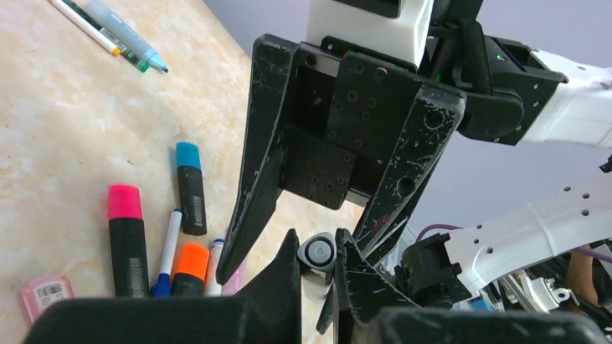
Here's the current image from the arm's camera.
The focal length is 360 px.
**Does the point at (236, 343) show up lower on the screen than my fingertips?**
Yes.

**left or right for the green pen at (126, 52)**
Left.

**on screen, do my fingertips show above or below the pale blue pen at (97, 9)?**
Below.

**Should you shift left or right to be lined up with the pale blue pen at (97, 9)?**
Left.

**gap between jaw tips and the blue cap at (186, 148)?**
About 289 millimetres.

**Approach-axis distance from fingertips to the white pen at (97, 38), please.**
About 293 millimetres.

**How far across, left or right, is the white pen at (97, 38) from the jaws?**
243 millimetres left.

